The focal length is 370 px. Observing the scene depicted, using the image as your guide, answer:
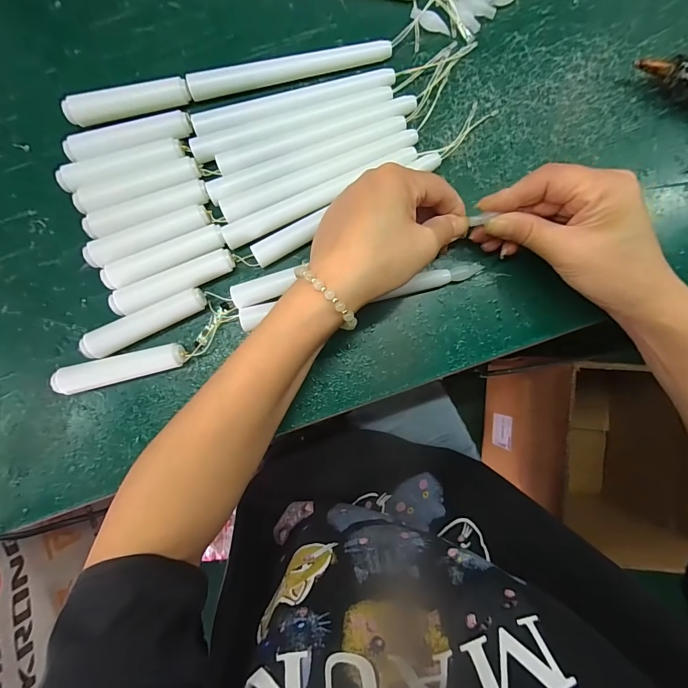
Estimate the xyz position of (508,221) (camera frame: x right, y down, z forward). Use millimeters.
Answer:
(104, -78, 235)

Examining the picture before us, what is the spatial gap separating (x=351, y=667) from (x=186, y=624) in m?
0.09

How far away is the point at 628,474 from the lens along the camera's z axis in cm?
57.7

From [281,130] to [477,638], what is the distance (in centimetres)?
35.2

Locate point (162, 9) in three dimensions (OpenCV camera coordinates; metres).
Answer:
(-0.138, -0.253, 0.282)

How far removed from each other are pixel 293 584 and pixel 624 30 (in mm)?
465

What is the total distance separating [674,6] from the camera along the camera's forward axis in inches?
10.99

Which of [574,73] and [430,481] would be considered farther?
[430,481]

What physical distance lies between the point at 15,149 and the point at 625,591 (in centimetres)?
51.6

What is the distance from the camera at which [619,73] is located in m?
0.28

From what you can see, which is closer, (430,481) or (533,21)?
(533,21)

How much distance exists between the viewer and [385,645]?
8.38 inches

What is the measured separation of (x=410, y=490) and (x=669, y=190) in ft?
1.14

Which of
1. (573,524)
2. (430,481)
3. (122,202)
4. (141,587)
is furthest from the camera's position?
(573,524)

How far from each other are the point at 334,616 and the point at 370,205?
0.24 m

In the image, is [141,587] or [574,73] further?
[574,73]

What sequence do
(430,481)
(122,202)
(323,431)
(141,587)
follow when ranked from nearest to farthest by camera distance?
(141,587), (122,202), (430,481), (323,431)

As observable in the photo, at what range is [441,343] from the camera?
0.27 m

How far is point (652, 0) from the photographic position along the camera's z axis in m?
0.28

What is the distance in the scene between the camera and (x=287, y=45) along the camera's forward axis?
28.2cm

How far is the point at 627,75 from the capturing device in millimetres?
276

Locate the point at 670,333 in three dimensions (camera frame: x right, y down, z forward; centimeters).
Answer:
(20.0, -0.6, 22.8)

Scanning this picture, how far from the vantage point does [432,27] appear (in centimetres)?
27.6
